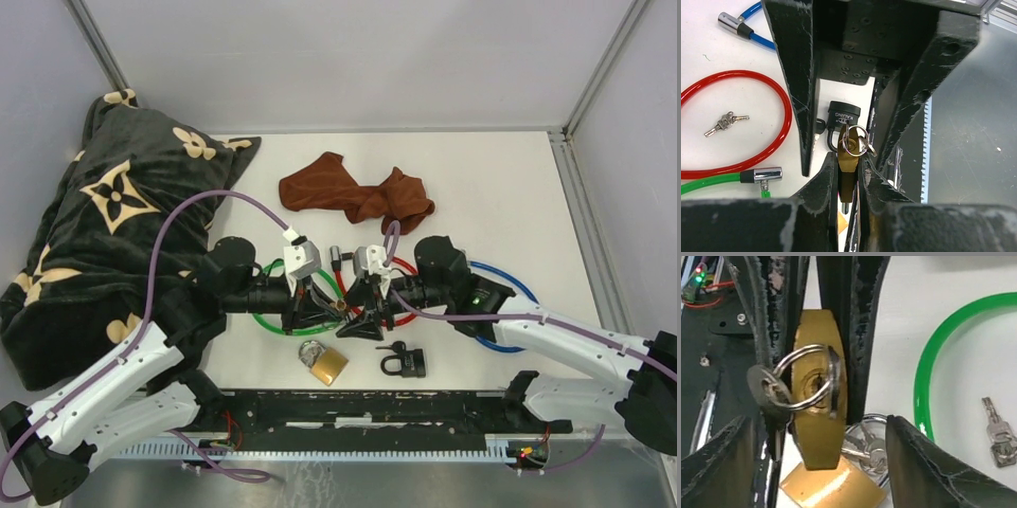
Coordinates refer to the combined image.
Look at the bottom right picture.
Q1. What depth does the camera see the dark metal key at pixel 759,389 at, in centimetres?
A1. Approximately 9.9 centimetres

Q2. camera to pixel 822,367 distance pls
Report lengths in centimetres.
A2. Approximately 9.7 centimetres

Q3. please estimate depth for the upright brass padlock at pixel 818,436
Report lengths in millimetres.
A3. Approximately 97 millimetres

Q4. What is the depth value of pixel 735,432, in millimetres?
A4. Approximately 122 millimetres

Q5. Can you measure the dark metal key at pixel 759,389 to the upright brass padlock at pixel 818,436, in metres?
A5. Approximately 0.017 metres

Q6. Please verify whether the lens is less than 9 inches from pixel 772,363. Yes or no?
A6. Yes

